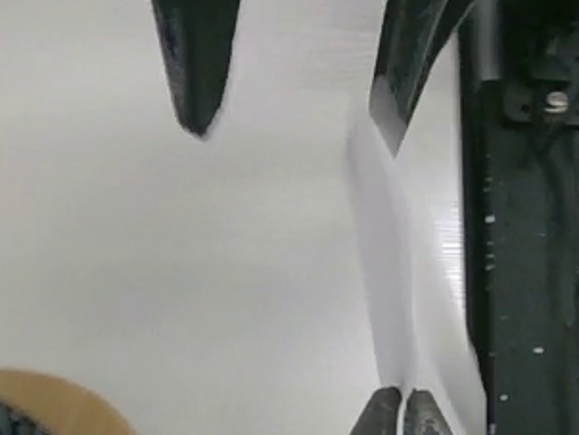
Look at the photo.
**How far off is the spot at pixel (505, 213) from whoever took this picture (cm)? Digits only.**
48.2

**Depth estimate for the spot at pixel (365, 378), please. Measure in cm. Digits only.**
45.1

**At what distance from the camera does the spot at pixel (288, 269) appear (cm)? Digits only.**
47.3

**Please tell me the depth of the spot at pixel (539, 91) as seen from the camera. Measure in cm. Digits only.**
49.9

**What is the distance between the spot at pixel (365, 378) and the spot at pixel (505, 213), measured point to point (cm)? Digits only.**
14.3

**i need the depth for the spot at pixel (173, 418)
Measure in cm. Digits only.**
44.5

**Camera distance of the spot at pixel (171, 267) (cm)? Digits only.**
47.4

**how far away is the spot at pixel (273, 255) from the camera in this shot
Measure in cm. Digits only.**
47.6

